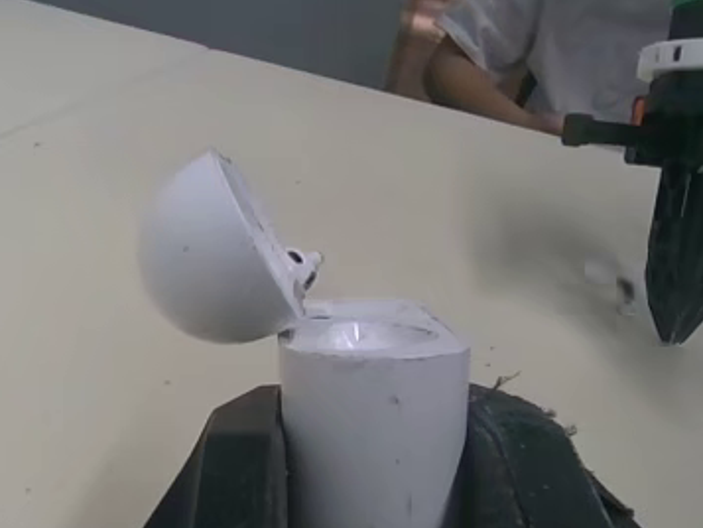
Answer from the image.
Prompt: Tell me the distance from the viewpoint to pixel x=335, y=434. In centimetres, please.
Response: 7.5 cm

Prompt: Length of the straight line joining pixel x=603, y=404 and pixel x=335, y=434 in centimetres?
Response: 25.0 cm

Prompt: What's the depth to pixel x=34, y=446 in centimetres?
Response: 20.7 cm

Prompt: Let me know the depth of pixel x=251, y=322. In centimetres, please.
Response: 8.4 cm

